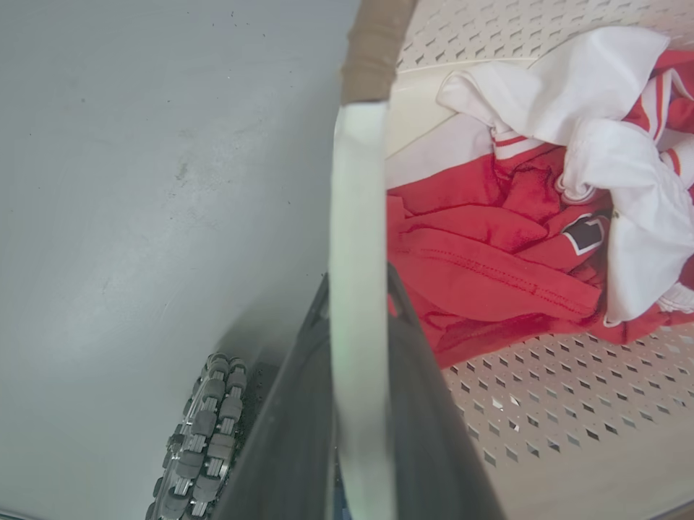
When point <450, 114> and point <69, 114> are compared by distance to the camera, the closer is point <450, 114>.
Looking through the camera, point <691, 168> is about 7.3 inches away.
The estimated depth of point <157, 37> from the camera is 14.0 inches.
The range from the camera to point <557, 176> is 8.1 inches.
The distance of point <157, 37> from point <450, 114> is about 12.5 inches.
